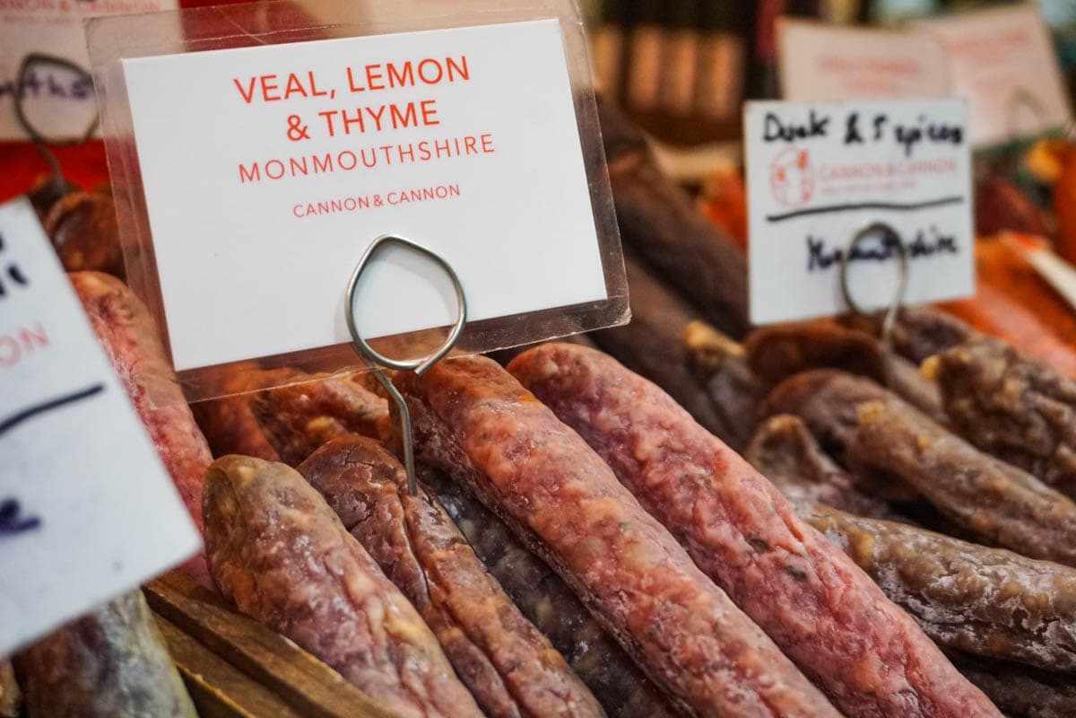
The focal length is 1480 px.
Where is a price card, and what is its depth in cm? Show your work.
Pixel: (854, 195)
Opposite edges: (752, 236), (969, 167)
Apparent span = √((969 − 752)² + (236 − 167)²) = 228 px
Actual span ≈ 7.7 cm
Depth = focal length × actual span / apparent span = 1480 × 7.7 / 228 = 50.0 cm
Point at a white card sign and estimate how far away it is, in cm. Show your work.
Pixel: (360, 179)
Opposite edges: (149, 205), (583, 161)
Apparent span = √((583 − 149)² + (205 − 161)²) = 436 px
Actual span ≈ 10.4 cm
Depth = focal length × actual span / apparent span = 1480 × 10.4 / 436 = 35.3 cm
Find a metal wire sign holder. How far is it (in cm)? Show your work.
Pixel: (403, 363)
Opposite edges: (398, 235), (411, 493)
Apparent span = √((411 − 398)² + (493 − 235)²) = 258 px
Actual span ≈ 6.1 cm
Depth = focal length × actual span / apparent span = 1480 × 6.1 / 258 = 35.0 cm
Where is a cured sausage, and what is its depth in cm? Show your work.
Pixel: (150, 388)
Opposite edges: (93, 271), (208, 583)
Apparent span = √((208 − 93)² + (583 − 271)²) = 333 px
Actual span ≈ 8.6 cm
Depth = focal length × actual span / apparent span = 1480 × 8.6 / 333 = 38.2 cm
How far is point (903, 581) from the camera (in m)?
0.380
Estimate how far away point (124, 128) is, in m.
0.344
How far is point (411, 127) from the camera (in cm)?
35.7
